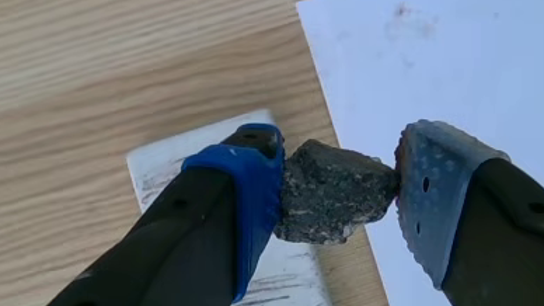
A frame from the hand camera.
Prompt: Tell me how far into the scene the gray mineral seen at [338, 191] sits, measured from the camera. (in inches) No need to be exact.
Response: 5

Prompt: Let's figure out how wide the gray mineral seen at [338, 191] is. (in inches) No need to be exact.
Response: 1

